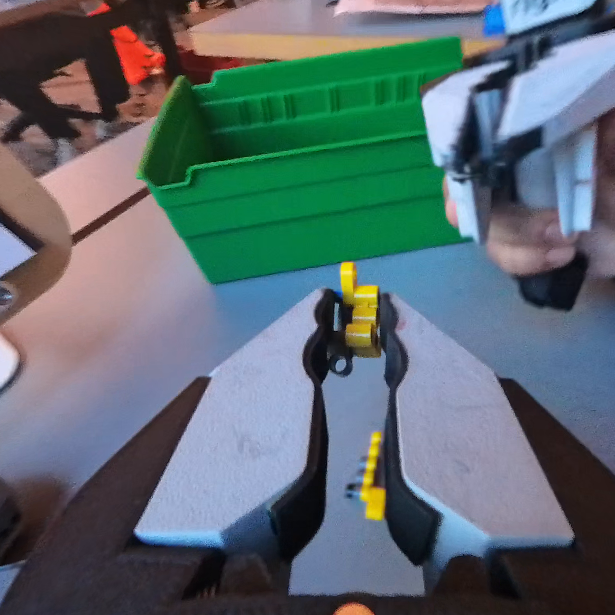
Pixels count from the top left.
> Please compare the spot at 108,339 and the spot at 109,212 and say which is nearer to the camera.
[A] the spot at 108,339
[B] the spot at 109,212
[A] the spot at 108,339
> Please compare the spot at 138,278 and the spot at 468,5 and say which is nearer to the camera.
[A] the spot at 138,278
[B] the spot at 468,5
[A] the spot at 138,278
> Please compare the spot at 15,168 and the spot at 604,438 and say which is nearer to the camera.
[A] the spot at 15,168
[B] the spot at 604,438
[B] the spot at 604,438
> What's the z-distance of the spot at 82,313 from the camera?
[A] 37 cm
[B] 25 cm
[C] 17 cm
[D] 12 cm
[A] 37 cm
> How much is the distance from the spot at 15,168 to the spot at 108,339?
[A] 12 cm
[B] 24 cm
[A] 12 cm
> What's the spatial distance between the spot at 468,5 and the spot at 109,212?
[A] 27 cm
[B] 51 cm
[B] 51 cm
